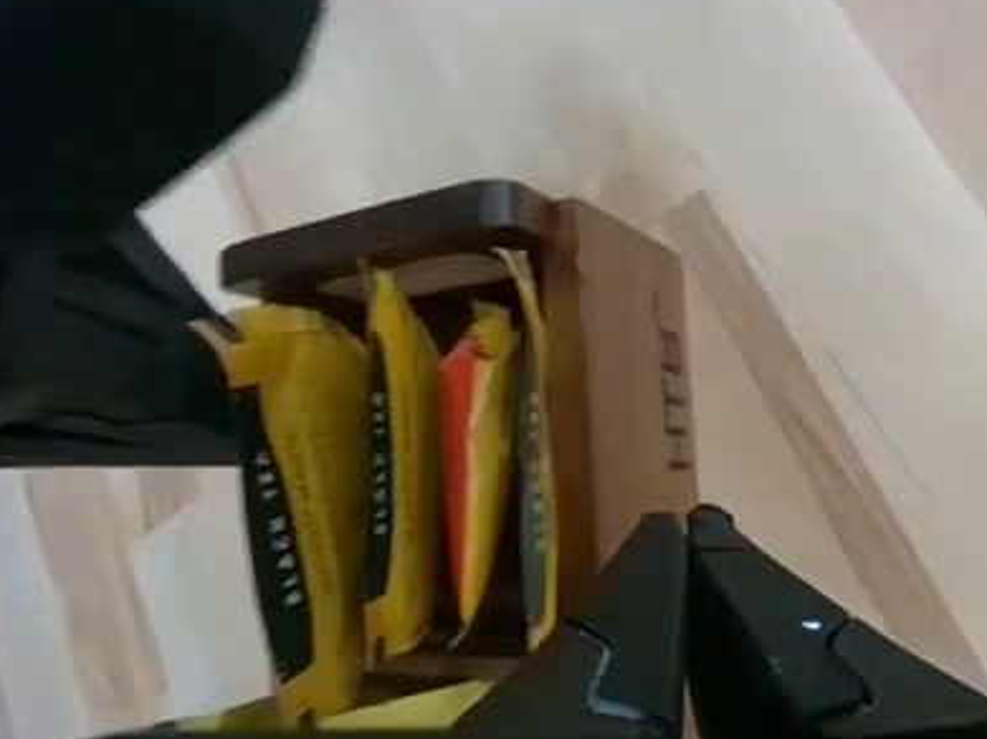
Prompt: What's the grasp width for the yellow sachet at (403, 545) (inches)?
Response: 0.4 inches

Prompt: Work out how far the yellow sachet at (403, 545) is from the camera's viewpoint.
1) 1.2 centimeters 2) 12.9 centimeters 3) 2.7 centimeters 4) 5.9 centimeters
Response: 2) 12.9 centimeters

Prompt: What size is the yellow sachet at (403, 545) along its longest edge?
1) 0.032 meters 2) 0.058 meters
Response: 2) 0.058 meters

